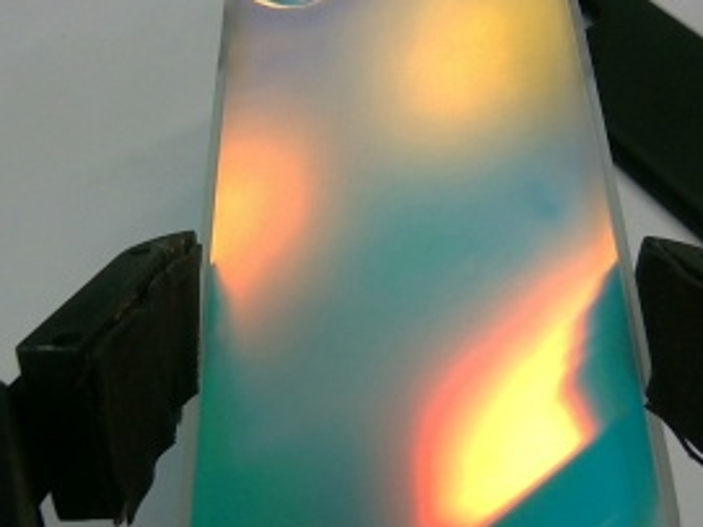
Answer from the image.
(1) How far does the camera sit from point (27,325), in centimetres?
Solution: Approximately 17.9 centimetres.
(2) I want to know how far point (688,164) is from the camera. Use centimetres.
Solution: Approximately 19.9 centimetres.
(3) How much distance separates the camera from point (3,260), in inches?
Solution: Approximately 7.5 inches.
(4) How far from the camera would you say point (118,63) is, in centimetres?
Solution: Approximately 23.7 centimetres.
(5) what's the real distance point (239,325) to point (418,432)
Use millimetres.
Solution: Approximately 33 millimetres.
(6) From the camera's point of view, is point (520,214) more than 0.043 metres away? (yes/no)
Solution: Yes.
